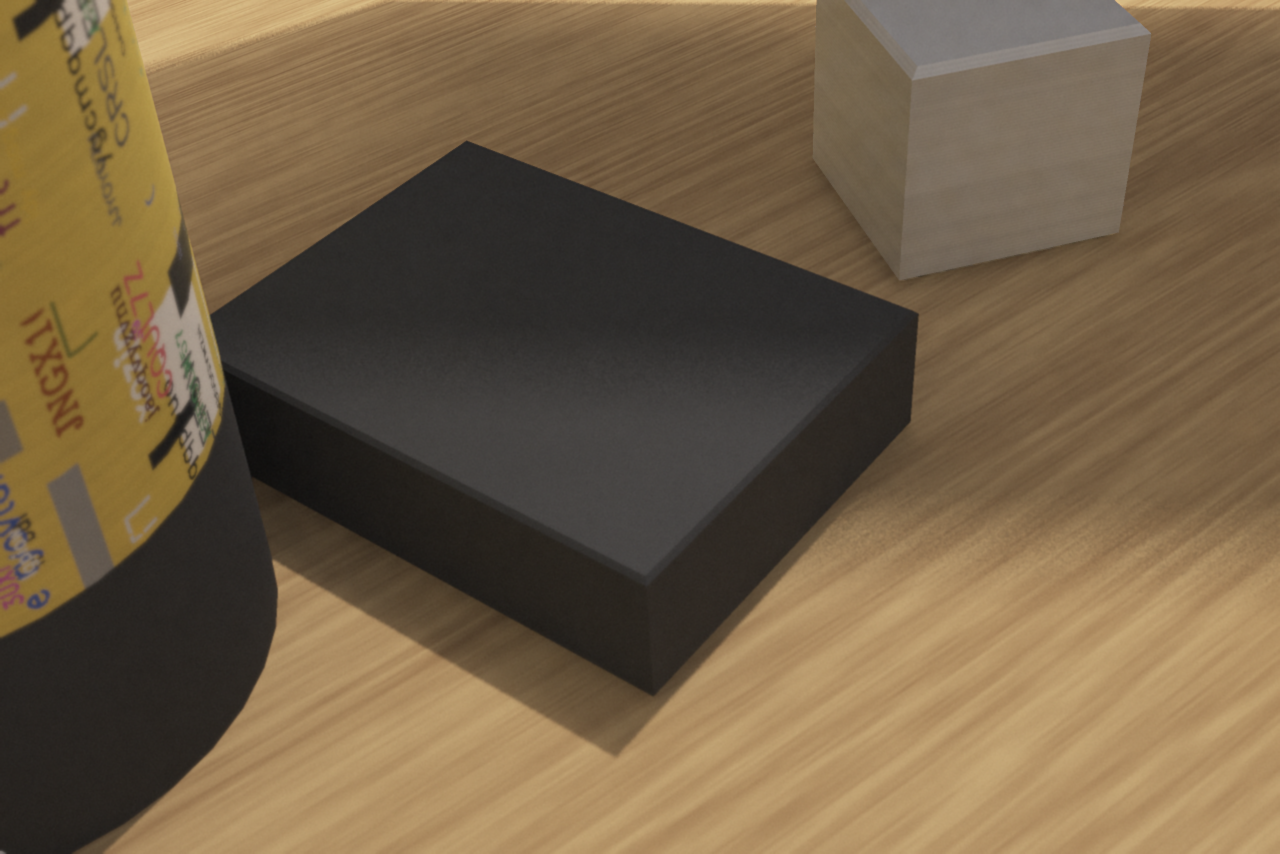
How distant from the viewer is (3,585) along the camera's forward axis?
19.5 centimetres

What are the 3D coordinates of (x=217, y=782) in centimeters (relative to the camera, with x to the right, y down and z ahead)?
(-5.7, 4.8, 23.2)

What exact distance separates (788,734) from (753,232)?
4.68 inches

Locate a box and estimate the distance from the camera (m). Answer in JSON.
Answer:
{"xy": [564, 401], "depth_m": 0.252}

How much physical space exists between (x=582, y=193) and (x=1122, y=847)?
0.139 metres

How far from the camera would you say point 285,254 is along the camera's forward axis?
0.325 meters

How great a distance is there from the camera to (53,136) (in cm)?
17.8

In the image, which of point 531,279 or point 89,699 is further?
point 531,279

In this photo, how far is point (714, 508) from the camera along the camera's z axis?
0.765 feet

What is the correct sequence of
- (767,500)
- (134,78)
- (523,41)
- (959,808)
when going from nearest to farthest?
(134,78) → (959,808) → (767,500) → (523,41)

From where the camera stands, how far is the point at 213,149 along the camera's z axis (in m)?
0.354

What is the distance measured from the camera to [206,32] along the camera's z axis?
39.3cm

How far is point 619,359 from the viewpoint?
258mm

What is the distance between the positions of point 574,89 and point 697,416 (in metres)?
0.139

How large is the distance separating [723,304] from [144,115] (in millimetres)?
99

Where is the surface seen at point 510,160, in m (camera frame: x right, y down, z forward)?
(-0.023, -0.047, 0.302)

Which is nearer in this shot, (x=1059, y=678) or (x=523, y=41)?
(x=1059, y=678)

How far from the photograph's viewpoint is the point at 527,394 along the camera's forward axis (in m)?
0.253
